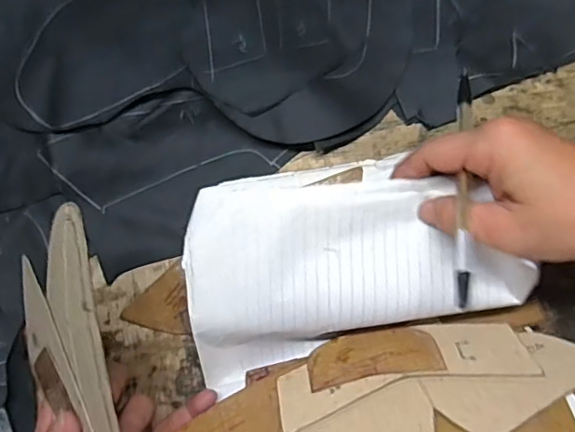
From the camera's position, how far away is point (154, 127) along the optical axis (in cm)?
39.1

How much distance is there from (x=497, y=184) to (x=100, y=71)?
0.279m

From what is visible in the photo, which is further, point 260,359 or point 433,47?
point 433,47

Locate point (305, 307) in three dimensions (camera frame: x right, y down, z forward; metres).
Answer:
(0.010, 0.051, 0.308)

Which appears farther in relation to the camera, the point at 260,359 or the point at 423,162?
the point at 260,359

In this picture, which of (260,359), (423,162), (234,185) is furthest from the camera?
(234,185)

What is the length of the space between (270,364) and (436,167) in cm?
15.6

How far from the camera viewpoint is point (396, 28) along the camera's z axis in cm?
39.9

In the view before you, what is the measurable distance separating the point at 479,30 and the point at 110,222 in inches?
11.67

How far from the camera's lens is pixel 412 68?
0.394 meters

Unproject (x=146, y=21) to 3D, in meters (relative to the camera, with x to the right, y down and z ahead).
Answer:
(-0.099, -0.136, 0.388)

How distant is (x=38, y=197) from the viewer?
388 millimetres

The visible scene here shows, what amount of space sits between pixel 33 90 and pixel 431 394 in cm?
33.4

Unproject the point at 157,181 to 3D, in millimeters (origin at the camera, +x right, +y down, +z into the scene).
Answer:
(-91, -24, 388)

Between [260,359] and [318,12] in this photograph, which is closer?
[260,359]

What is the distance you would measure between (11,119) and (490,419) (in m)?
0.369

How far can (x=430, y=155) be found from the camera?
0.935 feet

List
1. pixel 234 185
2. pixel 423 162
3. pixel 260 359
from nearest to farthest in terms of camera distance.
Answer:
pixel 423 162
pixel 260 359
pixel 234 185

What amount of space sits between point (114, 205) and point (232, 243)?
12.4 centimetres

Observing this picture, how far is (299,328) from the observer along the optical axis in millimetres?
313

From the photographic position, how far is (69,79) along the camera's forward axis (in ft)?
1.295

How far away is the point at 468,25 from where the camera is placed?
1.322ft

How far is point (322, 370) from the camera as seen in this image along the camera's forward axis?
32.5 centimetres
